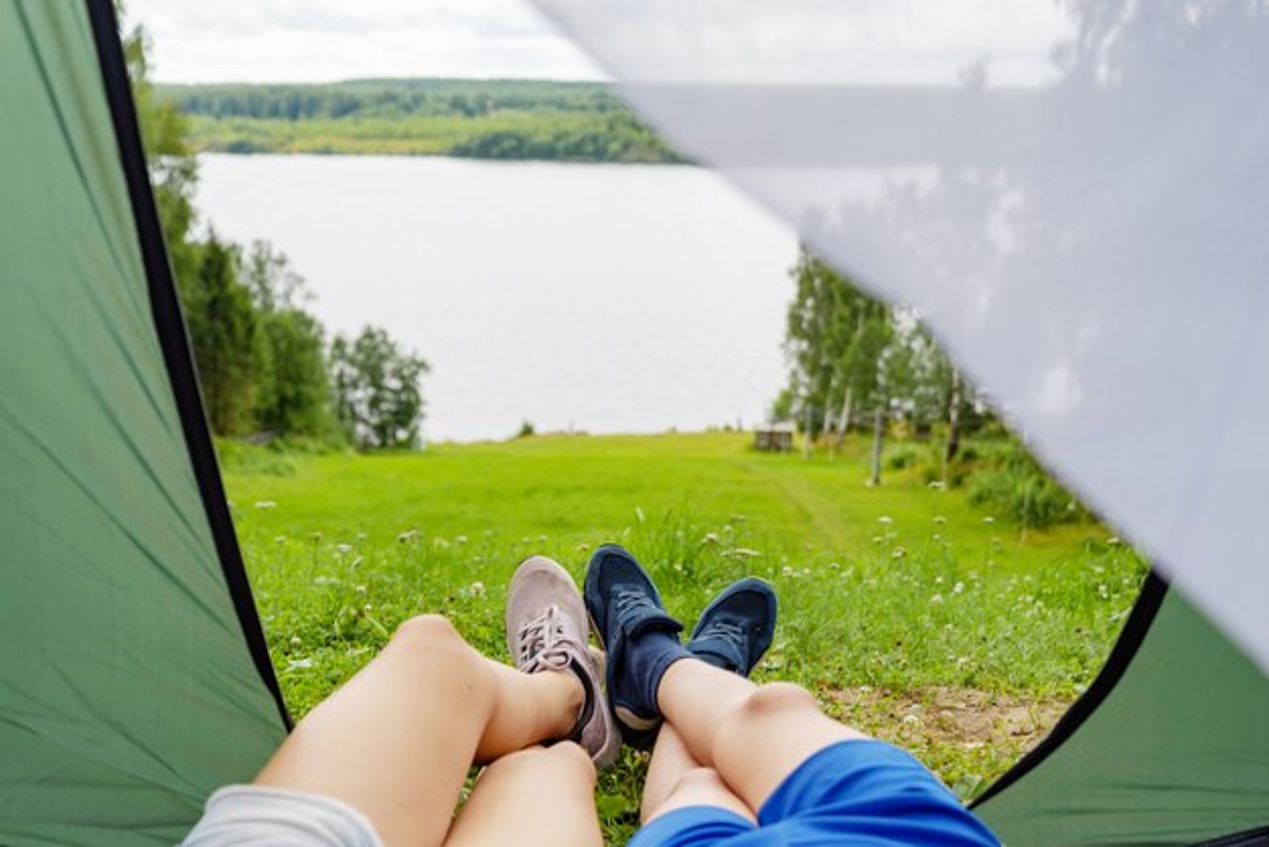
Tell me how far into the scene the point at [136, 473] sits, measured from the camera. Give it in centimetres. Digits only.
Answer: 217.4
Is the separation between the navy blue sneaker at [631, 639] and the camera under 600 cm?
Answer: yes
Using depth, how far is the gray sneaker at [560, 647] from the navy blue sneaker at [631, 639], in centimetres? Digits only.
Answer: 8.1
